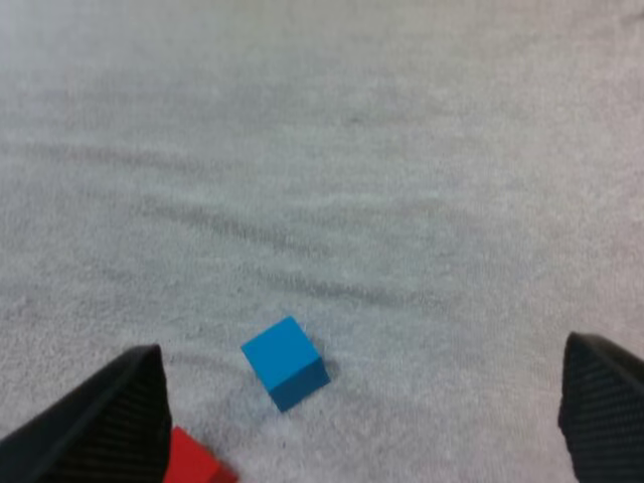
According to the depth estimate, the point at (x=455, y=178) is 47.1cm from the camera.
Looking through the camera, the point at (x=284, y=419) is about 38.5cm away.
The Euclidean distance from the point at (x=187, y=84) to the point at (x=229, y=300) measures 24.6cm.
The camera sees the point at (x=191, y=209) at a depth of 49.4cm.
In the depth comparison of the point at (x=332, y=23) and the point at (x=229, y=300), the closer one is the point at (x=229, y=300).
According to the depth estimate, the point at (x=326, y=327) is 41.7cm from the camera.
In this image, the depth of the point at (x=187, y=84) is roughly 58.1cm.
